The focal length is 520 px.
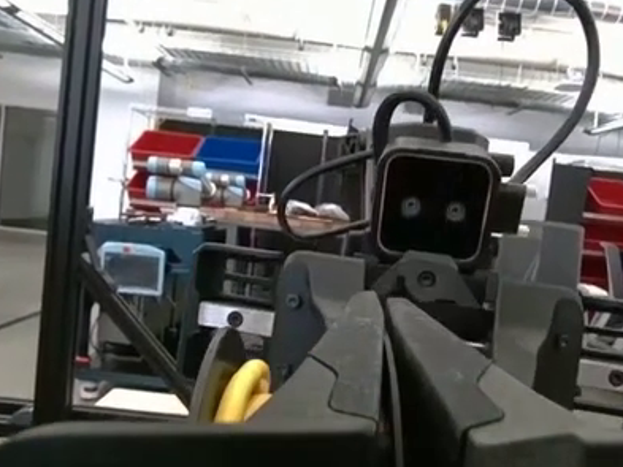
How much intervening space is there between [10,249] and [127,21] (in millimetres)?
2549

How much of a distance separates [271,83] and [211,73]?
0.60m

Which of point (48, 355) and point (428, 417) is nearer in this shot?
point (428, 417)

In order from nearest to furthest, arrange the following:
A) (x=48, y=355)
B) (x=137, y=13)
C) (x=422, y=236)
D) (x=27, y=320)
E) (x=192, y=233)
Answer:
1. (x=422, y=236)
2. (x=48, y=355)
3. (x=192, y=233)
4. (x=27, y=320)
5. (x=137, y=13)

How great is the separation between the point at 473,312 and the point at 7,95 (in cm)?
607.9

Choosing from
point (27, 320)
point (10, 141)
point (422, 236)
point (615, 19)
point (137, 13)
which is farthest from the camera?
point (10, 141)

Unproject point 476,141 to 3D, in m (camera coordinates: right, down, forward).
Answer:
(0.072, -0.040, 0.221)

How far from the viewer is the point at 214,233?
2562 millimetres

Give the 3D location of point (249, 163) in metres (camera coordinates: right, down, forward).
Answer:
(-0.453, -0.516, 3.817)

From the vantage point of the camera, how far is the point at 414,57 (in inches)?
187.49

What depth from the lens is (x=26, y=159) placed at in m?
5.19

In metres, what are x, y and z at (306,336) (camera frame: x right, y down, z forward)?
(-0.001, 0.036, 0.182)

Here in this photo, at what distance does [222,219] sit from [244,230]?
239 millimetres

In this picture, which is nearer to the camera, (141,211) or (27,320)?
(141,211)

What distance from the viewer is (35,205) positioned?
5178mm

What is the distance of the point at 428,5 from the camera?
416.5 cm

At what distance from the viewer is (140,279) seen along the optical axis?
2338 mm

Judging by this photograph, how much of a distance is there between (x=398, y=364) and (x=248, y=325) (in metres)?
0.12

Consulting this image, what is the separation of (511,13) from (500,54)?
17.99 inches

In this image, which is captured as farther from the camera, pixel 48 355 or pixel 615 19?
pixel 615 19

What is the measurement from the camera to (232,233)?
8.272ft

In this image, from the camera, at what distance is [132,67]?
5005 millimetres

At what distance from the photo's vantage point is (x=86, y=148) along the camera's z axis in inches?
24.28
